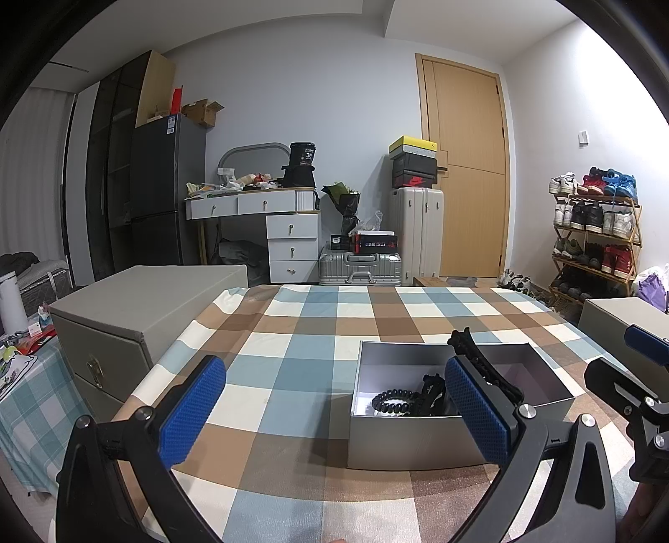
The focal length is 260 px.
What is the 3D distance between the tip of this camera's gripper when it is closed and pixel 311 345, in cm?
22.0

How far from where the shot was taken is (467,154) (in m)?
1.840

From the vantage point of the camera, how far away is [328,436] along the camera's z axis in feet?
0.637

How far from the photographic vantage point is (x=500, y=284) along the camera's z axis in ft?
5.906

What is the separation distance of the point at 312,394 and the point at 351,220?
1.737 m

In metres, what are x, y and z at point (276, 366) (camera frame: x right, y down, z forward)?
(-0.070, 0.097, 0.292)

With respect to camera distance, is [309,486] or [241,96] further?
[241,96]

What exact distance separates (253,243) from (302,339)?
1.767 meters

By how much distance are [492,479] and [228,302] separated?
477 millimetres

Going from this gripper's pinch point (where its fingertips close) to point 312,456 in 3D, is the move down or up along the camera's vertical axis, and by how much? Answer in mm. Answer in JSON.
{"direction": "down", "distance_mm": 101}

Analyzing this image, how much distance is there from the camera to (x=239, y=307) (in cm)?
46.2

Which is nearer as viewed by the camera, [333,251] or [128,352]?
[128,352]

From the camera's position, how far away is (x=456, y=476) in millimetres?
141

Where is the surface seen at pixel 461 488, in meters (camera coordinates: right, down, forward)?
(0.094, 0.150, 0.129)

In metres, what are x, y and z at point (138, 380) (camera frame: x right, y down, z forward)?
(-0.294, 0.142, 0.283)

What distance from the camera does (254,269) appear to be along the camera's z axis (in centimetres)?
183.1

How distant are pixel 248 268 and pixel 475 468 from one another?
6.106ft

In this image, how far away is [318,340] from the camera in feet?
1.172

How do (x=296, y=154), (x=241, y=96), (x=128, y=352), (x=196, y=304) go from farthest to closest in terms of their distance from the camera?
(x=241, y=96) > (x=296, y=154) > (x=196, y=304) > (x=128, y=352)

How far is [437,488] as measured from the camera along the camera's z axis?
5.26 inches

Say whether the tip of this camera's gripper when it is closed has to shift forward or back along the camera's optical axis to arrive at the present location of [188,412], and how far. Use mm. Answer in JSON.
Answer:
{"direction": "back", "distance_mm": 61}

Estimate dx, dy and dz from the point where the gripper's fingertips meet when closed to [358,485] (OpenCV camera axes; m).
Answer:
(0.018, 0.110, 0.015)

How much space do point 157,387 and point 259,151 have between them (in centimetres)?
200.8

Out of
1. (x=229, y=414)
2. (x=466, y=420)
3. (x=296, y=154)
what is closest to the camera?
(x=466, y=420)

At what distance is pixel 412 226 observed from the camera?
1.551 metres

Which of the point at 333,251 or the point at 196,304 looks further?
the point at 333,251

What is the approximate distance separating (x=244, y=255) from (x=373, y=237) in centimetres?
99.7
